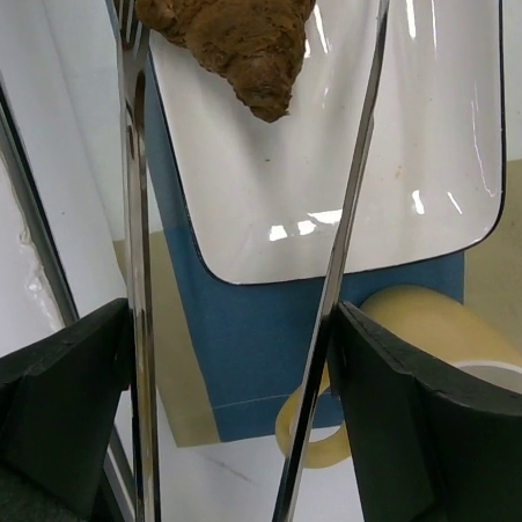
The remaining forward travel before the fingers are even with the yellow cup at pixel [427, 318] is 0.028 meters.
